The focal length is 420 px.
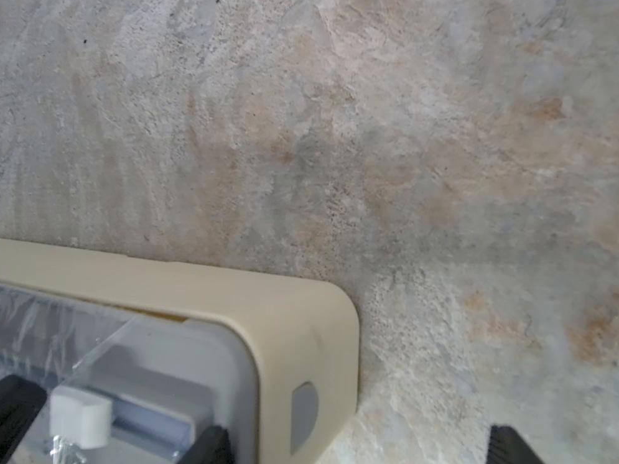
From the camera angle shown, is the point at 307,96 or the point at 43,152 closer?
the point at 307,96

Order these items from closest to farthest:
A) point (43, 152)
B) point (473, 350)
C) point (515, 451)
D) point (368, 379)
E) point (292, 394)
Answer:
point (515, 451) < point (292, 394) < point (473, 350) < point (368, 379) < point (43, 152)

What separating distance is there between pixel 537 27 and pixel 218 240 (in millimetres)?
143

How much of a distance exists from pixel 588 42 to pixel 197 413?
5.56 inches

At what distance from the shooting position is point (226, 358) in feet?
0.337

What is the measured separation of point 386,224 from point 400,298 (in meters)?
0.025

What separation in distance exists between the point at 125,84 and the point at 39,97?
0.226 feet

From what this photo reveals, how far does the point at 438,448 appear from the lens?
14.0 cm

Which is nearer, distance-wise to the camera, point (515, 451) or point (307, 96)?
point (515, 451)

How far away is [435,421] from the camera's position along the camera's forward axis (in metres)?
0.140

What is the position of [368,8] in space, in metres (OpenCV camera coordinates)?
(0.022, -0.076, 0.147)

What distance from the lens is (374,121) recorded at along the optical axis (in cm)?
14.8

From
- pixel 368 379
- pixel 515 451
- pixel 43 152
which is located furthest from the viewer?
pixel 43 152

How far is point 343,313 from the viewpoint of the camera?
14.3 cm

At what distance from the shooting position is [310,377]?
0.120 meters

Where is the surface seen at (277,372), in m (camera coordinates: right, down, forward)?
(-0.007, 0.032, 0.107)

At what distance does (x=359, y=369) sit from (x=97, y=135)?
0.170 m

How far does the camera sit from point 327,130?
0.158m

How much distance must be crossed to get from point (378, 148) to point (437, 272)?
0.150 ft

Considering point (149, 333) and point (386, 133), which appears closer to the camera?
point (149, 333)

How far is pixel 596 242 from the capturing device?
112mm

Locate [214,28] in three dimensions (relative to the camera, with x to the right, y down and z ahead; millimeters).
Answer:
(-40, -82, 185)

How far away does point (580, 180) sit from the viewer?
11.4 cm
